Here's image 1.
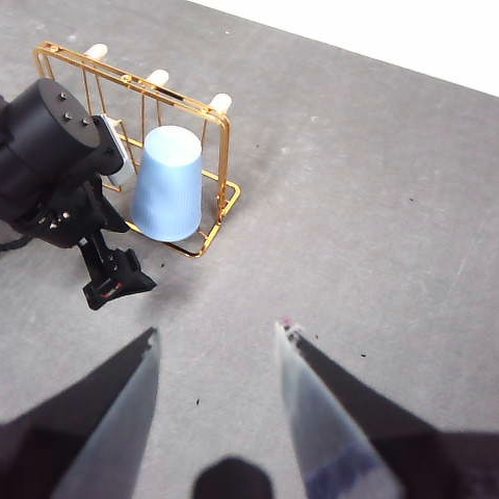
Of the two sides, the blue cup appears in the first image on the left.
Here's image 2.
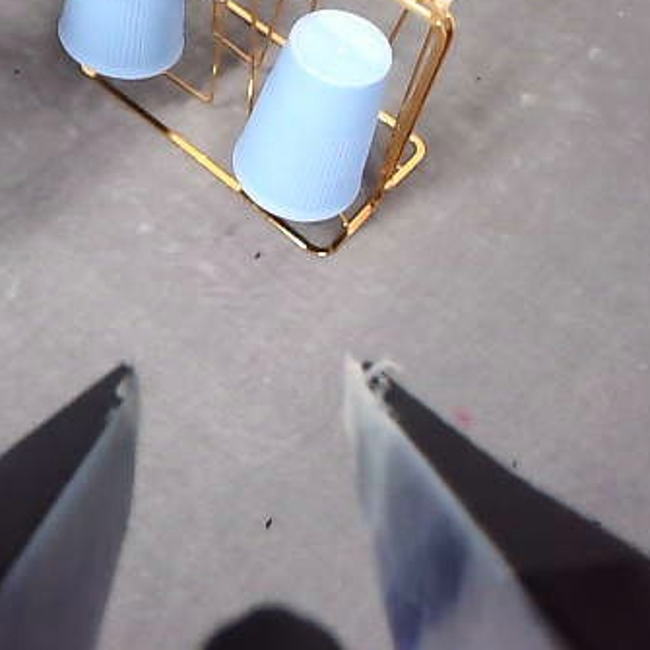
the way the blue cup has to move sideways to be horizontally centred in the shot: right.
